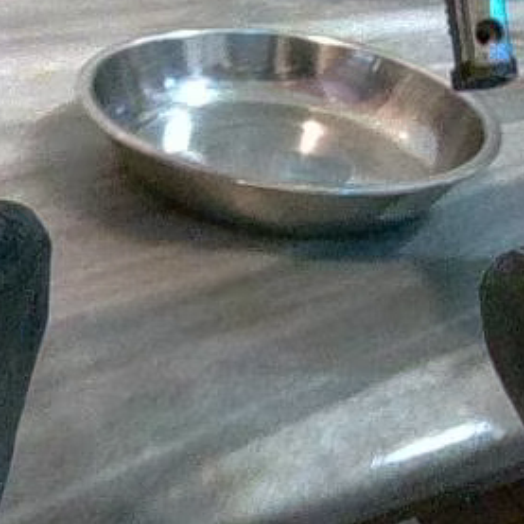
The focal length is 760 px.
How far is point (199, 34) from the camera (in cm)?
32.7
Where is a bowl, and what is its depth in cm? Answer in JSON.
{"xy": [299, 135], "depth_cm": 30.9}
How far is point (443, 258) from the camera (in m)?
0.254
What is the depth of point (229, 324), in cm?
21.4
